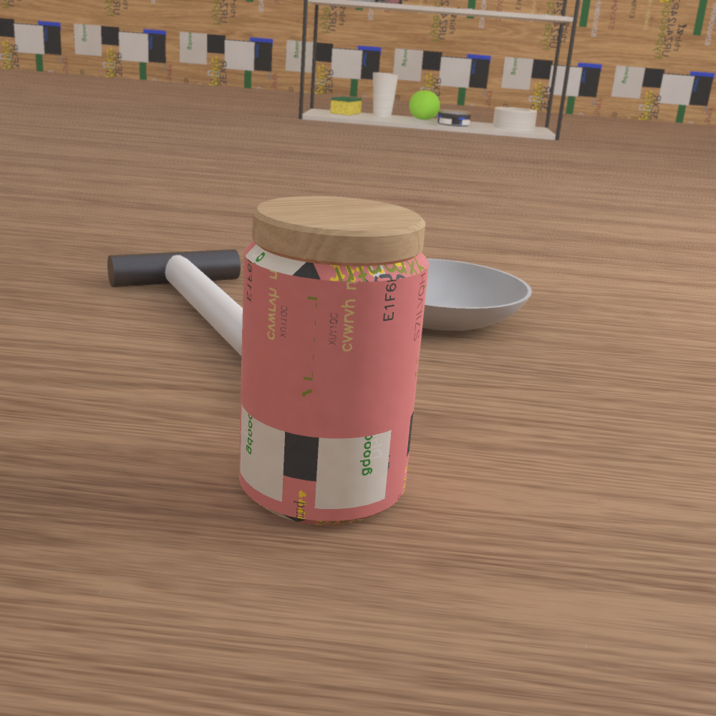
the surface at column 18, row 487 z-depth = 404 millimeters.
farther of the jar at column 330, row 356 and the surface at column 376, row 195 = The surface at column 376, row 195.
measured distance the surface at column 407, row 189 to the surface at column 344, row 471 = 948 millimeters.
